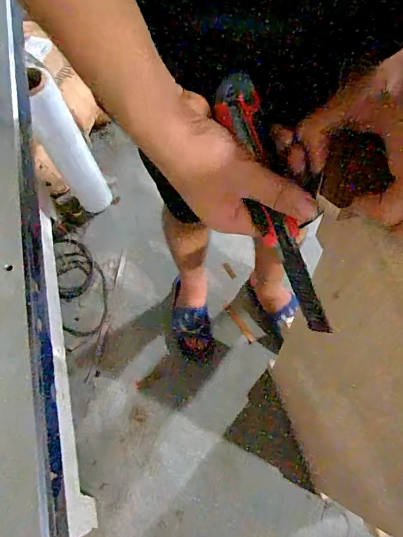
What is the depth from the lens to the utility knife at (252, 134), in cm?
33.2
